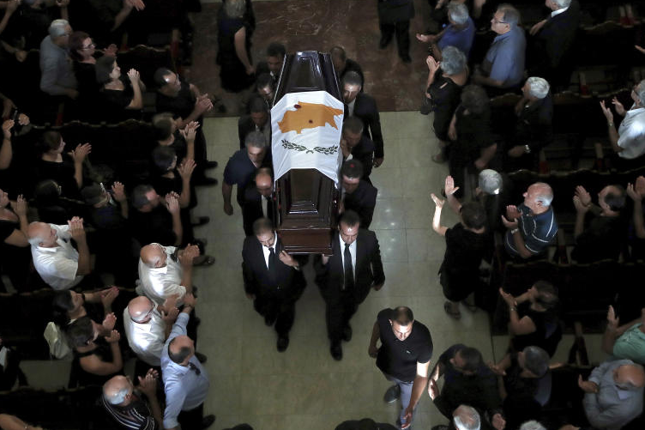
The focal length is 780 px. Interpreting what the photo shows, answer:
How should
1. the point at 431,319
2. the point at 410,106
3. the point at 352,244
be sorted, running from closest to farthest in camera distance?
the point at 352,244
the point at 431,319
the point at 410,106

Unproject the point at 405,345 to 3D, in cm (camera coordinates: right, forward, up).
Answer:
(58, 546, -91)

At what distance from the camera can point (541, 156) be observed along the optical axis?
7044 millimetres

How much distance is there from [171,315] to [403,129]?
11.6ft

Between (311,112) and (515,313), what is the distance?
2.30 metres

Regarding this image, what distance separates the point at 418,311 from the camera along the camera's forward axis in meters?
6.94

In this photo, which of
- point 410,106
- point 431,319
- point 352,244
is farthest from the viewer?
point 410,106

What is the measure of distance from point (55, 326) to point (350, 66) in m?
3.36

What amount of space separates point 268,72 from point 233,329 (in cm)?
231

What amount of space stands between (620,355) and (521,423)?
0.93 m

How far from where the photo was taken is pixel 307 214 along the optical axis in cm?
609

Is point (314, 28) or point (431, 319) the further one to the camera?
point (314, 28)

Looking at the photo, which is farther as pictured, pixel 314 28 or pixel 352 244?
pixel 314 28

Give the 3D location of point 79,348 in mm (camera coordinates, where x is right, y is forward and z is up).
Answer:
(-1660, 5279, -914)

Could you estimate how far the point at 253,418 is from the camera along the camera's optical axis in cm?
644

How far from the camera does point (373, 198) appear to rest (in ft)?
20.9

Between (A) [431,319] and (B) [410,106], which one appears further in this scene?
(B) [410,106]

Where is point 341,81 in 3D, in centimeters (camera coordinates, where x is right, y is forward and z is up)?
(17, 693, 119)

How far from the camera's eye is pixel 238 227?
7442 millimetres

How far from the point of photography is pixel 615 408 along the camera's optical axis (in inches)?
210

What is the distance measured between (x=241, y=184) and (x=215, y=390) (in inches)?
69.0

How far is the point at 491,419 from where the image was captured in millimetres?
5431

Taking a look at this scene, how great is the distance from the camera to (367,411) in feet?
21.2
